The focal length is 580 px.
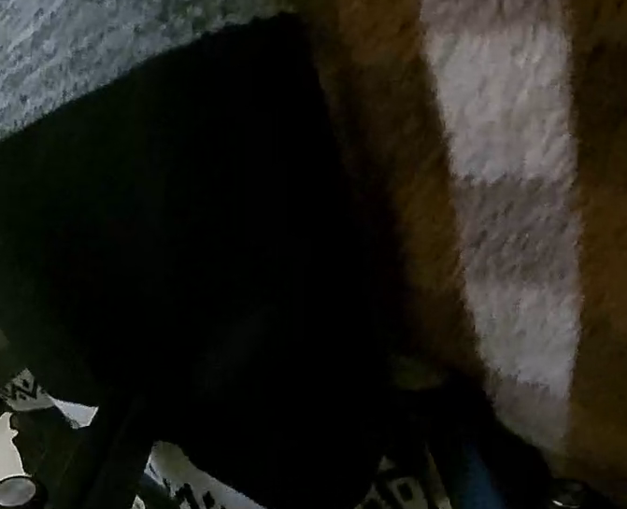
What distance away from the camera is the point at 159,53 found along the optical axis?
8.3cm

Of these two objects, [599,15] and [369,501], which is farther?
[369,501]

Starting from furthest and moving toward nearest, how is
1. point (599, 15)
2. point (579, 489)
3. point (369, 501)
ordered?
1. point (369, 501)
2. point (579, 489)
3. point (599, 15)

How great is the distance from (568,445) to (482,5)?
6.9 cm

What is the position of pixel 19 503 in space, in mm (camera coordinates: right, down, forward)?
(-47, 41, 78)

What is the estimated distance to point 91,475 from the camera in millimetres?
91

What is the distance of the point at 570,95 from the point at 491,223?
22mm

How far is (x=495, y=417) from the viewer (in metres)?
0.094

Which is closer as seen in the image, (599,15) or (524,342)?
(599,15)

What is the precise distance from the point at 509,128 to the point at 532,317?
0.028m

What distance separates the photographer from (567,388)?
0.267 ft

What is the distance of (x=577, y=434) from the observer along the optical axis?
83 mm

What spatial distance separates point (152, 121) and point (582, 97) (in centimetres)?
6.3

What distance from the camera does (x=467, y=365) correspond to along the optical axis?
0.093 m

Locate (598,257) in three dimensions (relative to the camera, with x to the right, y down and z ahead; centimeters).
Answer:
(3.8, 0.1, 7.0)

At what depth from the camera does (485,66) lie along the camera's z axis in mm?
69

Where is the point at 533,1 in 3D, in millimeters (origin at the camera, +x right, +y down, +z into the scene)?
(27, -30, 61)

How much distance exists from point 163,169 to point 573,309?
6.6cm

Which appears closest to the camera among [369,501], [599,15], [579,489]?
[599,15]

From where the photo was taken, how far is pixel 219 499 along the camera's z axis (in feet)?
0.410

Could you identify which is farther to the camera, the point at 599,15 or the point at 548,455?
the point at 548,455

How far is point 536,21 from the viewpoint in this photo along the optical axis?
6.2cm
